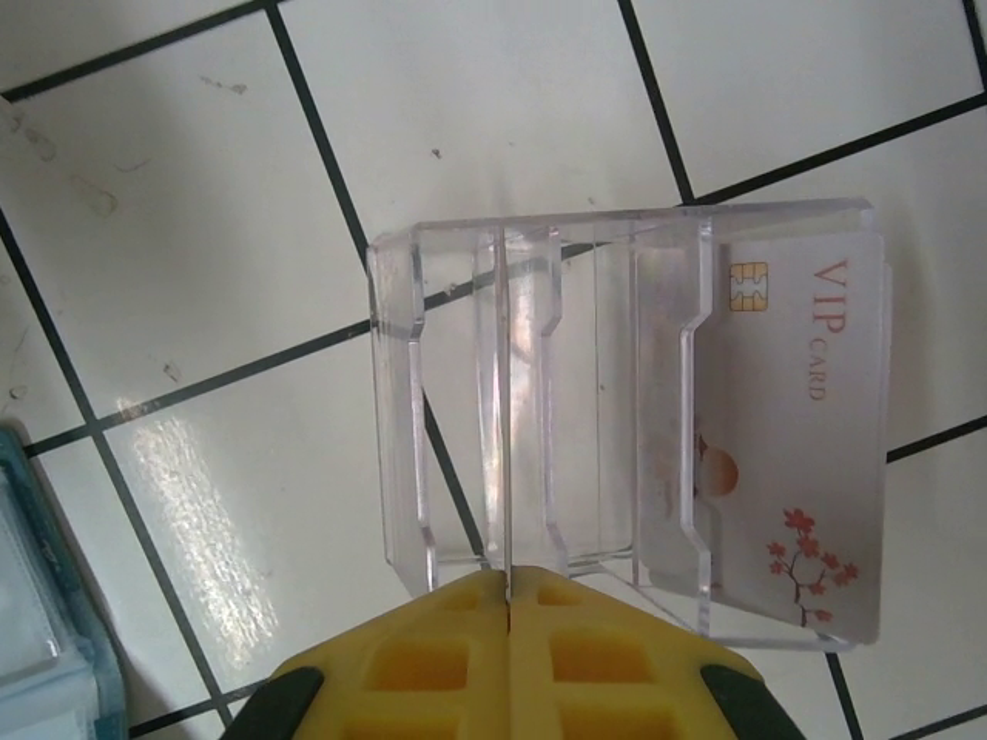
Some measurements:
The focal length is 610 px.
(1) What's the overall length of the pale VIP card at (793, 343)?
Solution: ~91 mm.
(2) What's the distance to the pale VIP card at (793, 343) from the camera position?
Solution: ~138 mm.
